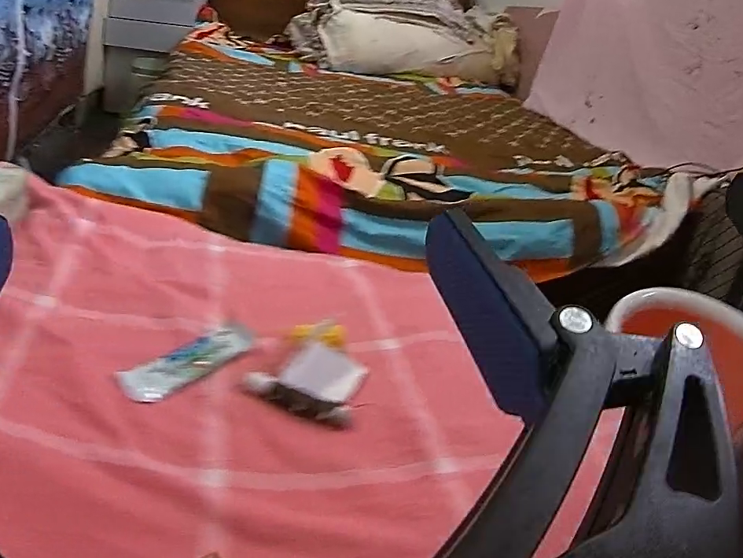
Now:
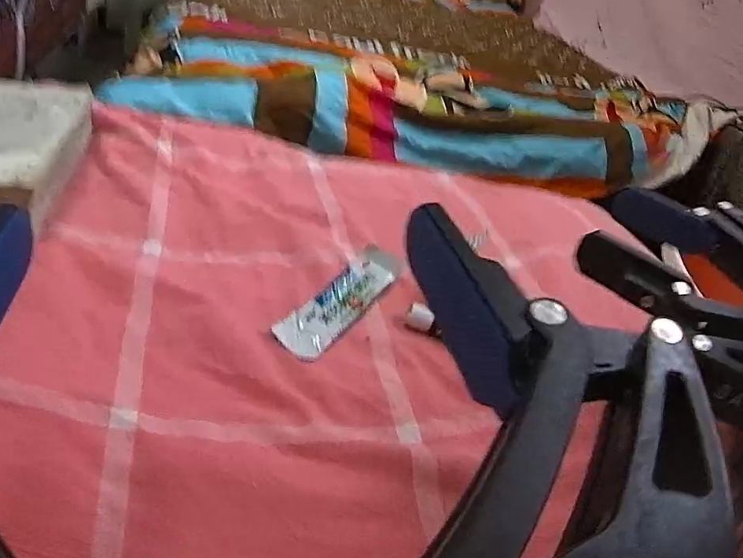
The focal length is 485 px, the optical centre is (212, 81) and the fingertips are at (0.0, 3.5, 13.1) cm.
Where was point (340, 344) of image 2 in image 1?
[178, 395]
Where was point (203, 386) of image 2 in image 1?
[48, 406]
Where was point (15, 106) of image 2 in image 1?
out of view
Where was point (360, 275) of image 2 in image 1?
[217, 342]
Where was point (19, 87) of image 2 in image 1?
out of view
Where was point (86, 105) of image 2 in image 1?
[21, 181]
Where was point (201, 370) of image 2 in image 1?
[50, 394]
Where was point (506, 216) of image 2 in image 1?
[397, 302]
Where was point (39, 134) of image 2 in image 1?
out of view
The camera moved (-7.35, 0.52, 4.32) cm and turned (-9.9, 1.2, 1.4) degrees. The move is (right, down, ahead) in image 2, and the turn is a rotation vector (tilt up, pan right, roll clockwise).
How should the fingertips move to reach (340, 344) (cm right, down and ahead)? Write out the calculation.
Match in image 1: (178, 395)
Lens distortion: too large to triangulate
Depth by eye ≈ 17.9 cm
Right of the camera ≈ 5.5 cm
Down from the camera ≈ 11.2 cm
Offset = (right, down, depth) - fingertips = (5.5, 11.2, 17.9) - (0.0, 3.5, 13.1) = (5.5, 7.7, 4.8) cm
Between the fingers? no
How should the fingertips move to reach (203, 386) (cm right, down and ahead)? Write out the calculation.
Match in image 1: (48, 406)
Lens distortion: too large to triangulate
Depth by eye ≈ 15.6 cm
Right of the camera ≈ -0.4 cm
Down from the camera ≈ 11.5 cm
Offset = (right, down, depth) - fingertips = (-0.4, 11.5, 15.6) - (0.0, 3.5, 13.1) = (-0.4, 8.0, 2.5) cm
Between the fingers? no
